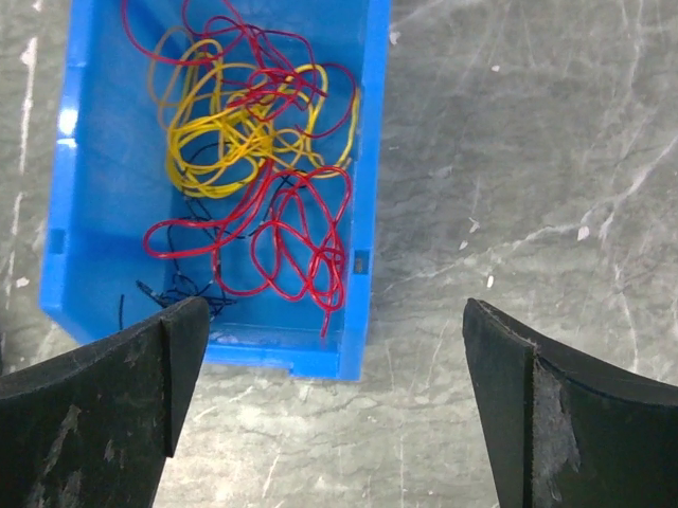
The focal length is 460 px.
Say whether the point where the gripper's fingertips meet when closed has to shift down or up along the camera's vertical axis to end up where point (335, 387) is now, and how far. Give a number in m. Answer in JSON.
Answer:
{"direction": "down", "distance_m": 0.075}

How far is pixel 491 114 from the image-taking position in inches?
12.80

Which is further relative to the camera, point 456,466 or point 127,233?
point 456,466

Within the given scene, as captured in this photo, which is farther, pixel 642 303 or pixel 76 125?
pixel 642 303

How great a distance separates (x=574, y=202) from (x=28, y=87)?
400 millimetres

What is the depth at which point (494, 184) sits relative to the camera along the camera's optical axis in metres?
0.323

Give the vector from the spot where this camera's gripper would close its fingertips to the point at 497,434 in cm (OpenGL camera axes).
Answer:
(4.0, -2.7, 3.7)

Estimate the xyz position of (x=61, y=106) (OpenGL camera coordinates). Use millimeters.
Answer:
(-129, 69, -217)

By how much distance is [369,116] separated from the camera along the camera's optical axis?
213mm

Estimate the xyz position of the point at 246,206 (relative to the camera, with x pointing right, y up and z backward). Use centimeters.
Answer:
(-5.8, 3.0, -29.0)

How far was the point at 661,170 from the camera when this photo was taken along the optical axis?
321mm

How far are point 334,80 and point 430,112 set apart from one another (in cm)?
7.2

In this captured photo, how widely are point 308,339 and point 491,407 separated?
7.66 inches

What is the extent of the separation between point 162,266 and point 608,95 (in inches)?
13.19

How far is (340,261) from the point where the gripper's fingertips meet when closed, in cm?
14.5

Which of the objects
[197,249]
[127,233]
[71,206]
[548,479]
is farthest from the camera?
[197,249]

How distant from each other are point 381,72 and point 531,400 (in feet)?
0.555

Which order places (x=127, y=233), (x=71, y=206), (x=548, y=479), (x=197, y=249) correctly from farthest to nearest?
1. (x=197, y=249)
2. (x=127, y=233)
3. (x=71, y=206)
4. (x=548, y=479)

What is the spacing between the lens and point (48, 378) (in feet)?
0.271

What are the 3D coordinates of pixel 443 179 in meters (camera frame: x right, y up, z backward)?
(0.074, 0.053, -0.324)

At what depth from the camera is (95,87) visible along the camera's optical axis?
226mm

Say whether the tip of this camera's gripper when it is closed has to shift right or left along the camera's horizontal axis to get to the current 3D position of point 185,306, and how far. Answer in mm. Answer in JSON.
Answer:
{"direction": "left", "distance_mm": 43}

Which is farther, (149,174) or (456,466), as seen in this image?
(456,466)

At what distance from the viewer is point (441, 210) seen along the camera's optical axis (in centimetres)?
32.3

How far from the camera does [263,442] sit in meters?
0.319

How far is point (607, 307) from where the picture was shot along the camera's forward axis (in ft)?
1.042

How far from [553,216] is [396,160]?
0.118 meters
